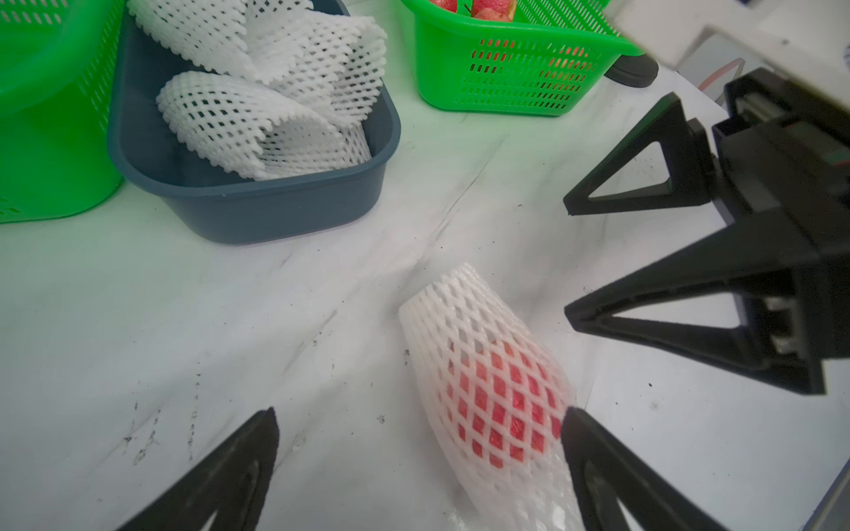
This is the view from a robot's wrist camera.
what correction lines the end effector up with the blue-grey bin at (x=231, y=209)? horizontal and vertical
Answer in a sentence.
It needs 10.6 centimetres left and 3.6 centimetres up.
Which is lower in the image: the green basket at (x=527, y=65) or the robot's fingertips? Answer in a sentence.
The robot's fingertips are lower in the image.
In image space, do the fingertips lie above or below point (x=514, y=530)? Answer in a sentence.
In the picture, the fingertips are above point (x=514, y=530).
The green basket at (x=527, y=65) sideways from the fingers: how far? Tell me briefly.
10.0 centimetres right, approximately.
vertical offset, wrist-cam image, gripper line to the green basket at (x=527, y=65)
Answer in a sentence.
It's 11.3 centimetres up.
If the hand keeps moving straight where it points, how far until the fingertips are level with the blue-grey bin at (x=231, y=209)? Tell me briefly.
9.8 centimetres or so.
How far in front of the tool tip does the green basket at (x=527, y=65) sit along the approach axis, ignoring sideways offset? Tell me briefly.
26.4 centimetres more.
